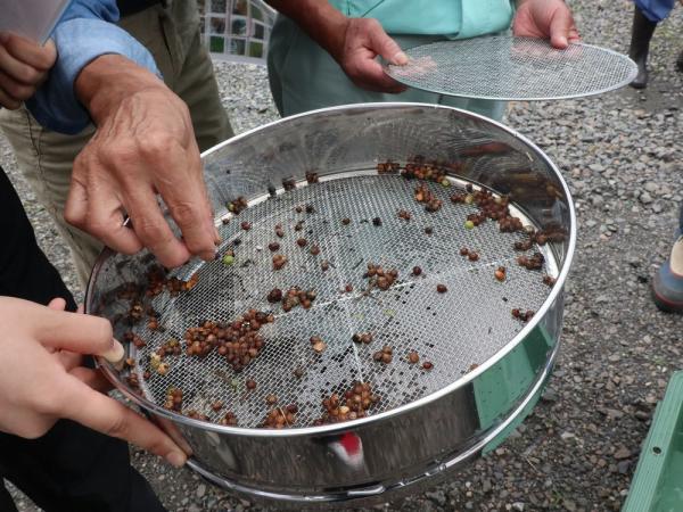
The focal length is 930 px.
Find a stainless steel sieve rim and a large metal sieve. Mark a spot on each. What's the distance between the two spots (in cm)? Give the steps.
Stainless steel sieve rim: at (400, 409), depth ≈ 59.1 cm
Large metal sieve: at (346, 305), depth ≈ 77.6 cm
Difference in the image plane ≈ 6.5 cm
Depth difference = 77.6 − 59.1 = 18.5 cm
Total distance = √(difference in the image plane² + depth difference²) = √(6.5² + 18.5²) = 19.6 cm
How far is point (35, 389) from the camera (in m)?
0.592
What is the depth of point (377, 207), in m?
0.859
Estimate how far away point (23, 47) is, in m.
0.736
